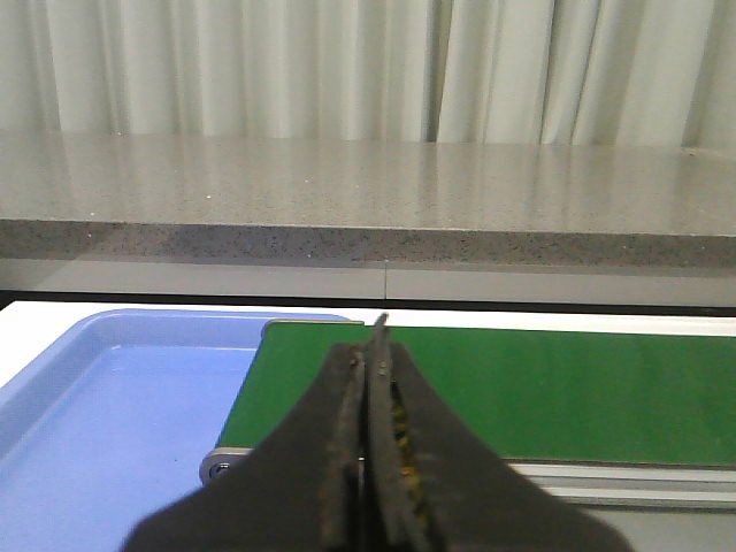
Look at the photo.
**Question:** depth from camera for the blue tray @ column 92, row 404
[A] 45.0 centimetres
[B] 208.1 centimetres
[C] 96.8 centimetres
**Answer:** A

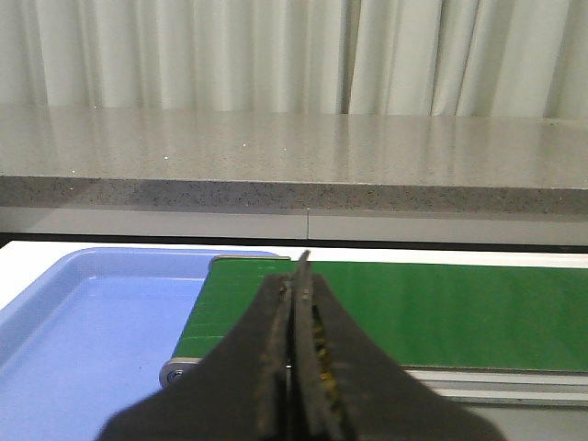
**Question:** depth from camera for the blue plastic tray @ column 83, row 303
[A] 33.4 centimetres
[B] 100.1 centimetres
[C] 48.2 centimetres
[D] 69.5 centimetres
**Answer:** C

